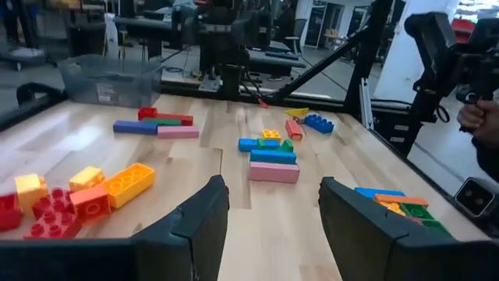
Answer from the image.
How far the fingers are from the green block located at (164, 122)? Answer in millimetres. Roughly is fine. Tell me briefly.
The fingertips are 427 mm from the green block located at (164, 122).
Does the small yellow block located at (89, 178) sit on the left-hand side of the gripper in this picture? (yes/no)
Yes.
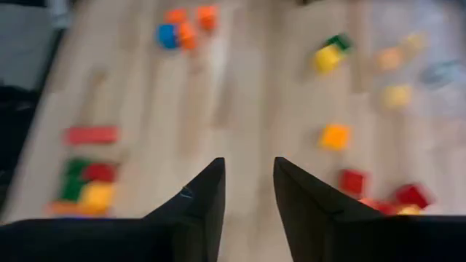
How far the fingers are from the red studded block located at (410, 196)? Answer in millimetres. Roughly is fine. Tell me briefly.
The fingertips are 320 mm from the red studded block located at (410, 196).
Does the plain yellow cube block located at (97, 191) sit on the left-hand side of the gripper in this picture? (yes/no)
Yes.
